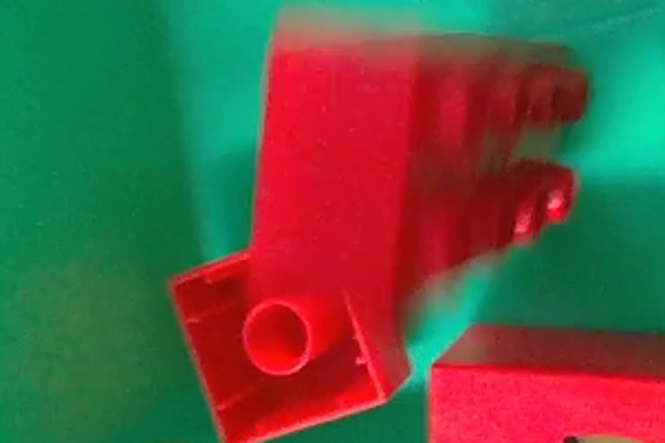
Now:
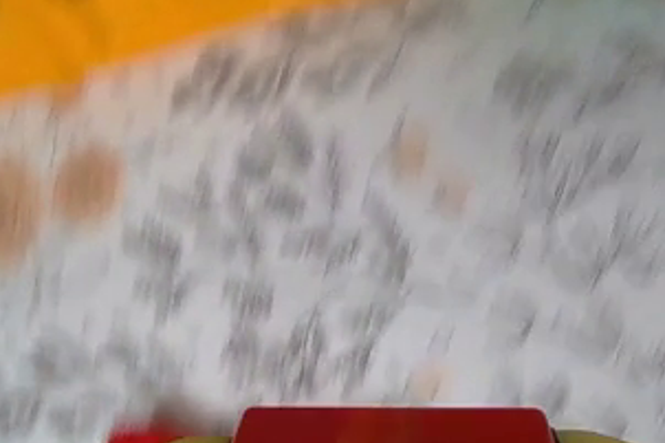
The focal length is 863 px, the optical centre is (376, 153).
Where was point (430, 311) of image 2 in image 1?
out of view
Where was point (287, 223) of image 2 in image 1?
out of view
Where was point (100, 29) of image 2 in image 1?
out of view
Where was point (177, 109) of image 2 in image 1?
out of view
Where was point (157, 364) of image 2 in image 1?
out of view
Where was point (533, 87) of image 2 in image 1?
out of view
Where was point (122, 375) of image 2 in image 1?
out of view
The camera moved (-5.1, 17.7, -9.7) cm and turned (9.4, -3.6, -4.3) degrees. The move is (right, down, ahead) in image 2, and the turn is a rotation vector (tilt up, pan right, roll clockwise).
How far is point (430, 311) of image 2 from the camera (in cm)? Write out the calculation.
Match in image 1: out of view, so can't triangulate
Depth ~ 24.7 cm
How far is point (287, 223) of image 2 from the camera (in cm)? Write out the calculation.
Match in image 1: out of view, so can't triangulate
Depth ~ 26.9 cm
